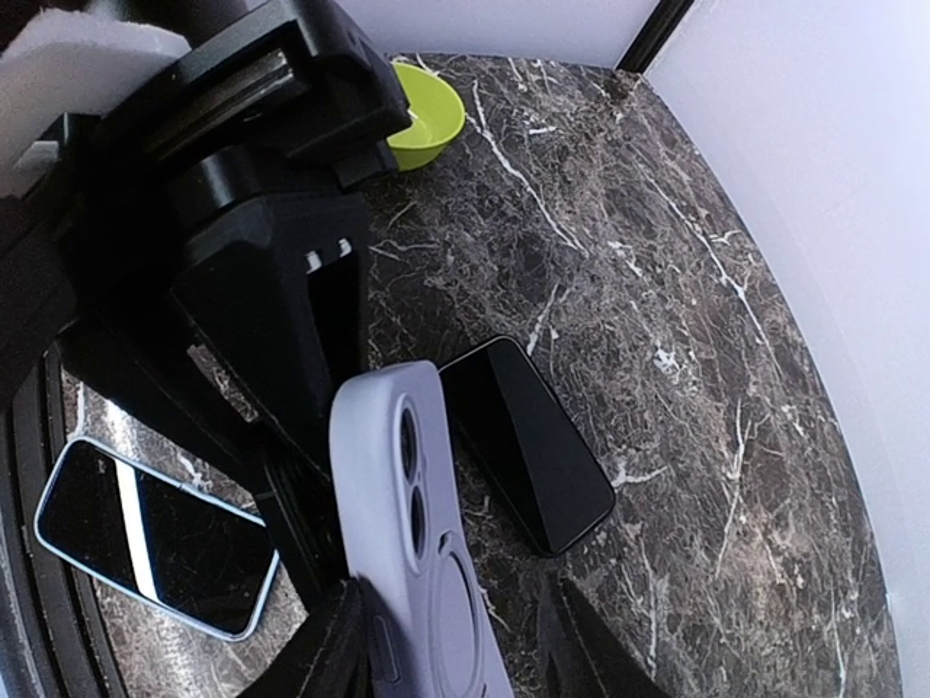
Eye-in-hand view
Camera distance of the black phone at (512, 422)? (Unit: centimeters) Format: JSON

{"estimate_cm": 33.0}

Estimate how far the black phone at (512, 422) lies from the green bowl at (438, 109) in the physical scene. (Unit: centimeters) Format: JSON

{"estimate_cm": 26.9}

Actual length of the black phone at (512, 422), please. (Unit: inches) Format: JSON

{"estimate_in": 5.8}

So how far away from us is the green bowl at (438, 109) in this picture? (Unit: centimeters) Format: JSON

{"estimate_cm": 39.6}

